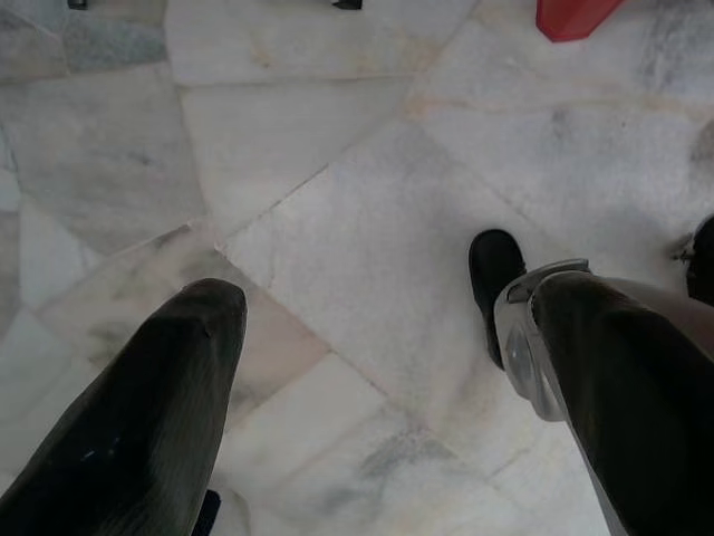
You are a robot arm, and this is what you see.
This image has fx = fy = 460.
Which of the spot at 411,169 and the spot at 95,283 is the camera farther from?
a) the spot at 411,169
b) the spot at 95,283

b

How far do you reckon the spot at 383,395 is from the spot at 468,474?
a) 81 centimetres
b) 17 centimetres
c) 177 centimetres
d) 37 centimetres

b

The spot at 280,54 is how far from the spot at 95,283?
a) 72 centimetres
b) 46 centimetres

b

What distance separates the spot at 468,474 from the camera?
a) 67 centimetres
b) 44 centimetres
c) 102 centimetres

a

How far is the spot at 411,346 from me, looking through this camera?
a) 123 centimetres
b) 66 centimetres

b

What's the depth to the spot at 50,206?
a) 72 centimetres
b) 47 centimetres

a

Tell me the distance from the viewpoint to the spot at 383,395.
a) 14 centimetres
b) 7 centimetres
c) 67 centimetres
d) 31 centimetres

c

